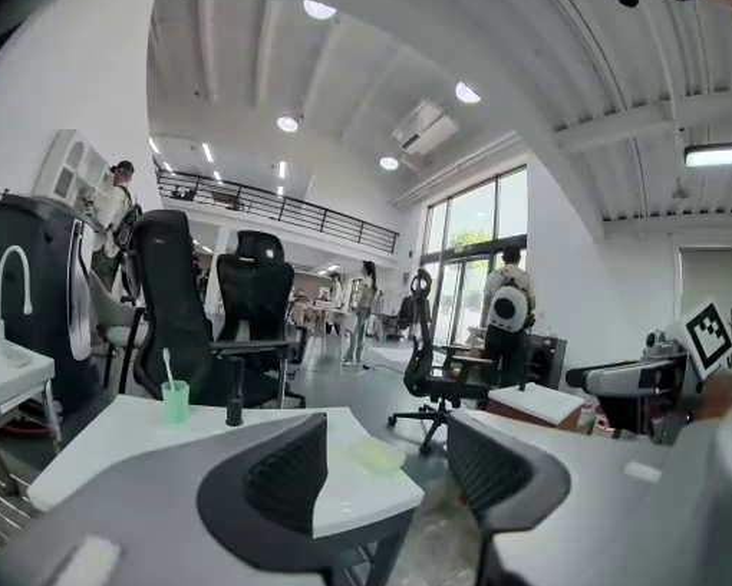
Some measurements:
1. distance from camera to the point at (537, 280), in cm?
~297.2 cm
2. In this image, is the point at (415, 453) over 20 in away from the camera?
yes
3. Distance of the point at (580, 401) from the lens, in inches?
~34.3 in
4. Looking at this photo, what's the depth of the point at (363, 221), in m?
~6.954 m
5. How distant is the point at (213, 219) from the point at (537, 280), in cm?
~732.2 cm
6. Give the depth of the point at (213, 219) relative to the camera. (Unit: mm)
~5019 mm
